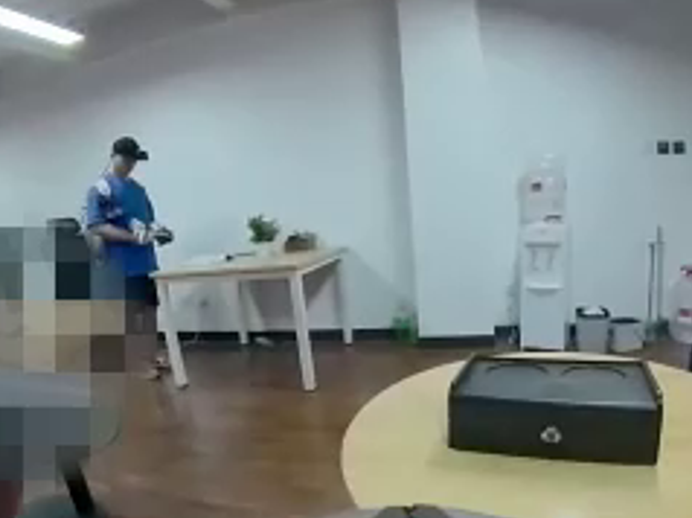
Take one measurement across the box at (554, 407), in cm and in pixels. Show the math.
Physical size ≈ 24.2 cm
Endpoints: (448, 400), (660, 414)
Size in pixels = √((660 - 448)² + (414 - 400)²) = 212 px
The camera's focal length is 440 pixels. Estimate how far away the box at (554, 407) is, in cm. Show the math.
Depth = focal length × physical size / size in pixels = 440 × 24.2 / 212 = 50.2 cm
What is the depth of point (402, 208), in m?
3.190
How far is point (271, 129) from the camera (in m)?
3.201
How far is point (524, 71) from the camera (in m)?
2.816
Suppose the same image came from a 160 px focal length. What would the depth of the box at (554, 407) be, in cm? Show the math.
Depth = focal length × physical size / size in pixels = 160 × 24.2 / 212 = 18.3 cm
